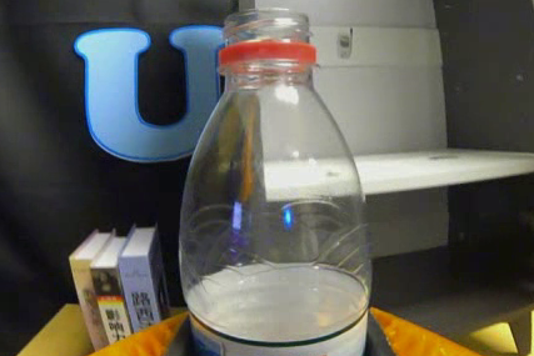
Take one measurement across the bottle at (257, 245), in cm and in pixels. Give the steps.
Real span ≈ 5.4 cm
Endpoints: (180, 245), (369, 245)
Span in pixels = 369 - 180 = 189 px
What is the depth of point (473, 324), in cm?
36.8
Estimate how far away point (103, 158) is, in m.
0.735
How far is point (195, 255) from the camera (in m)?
0.106
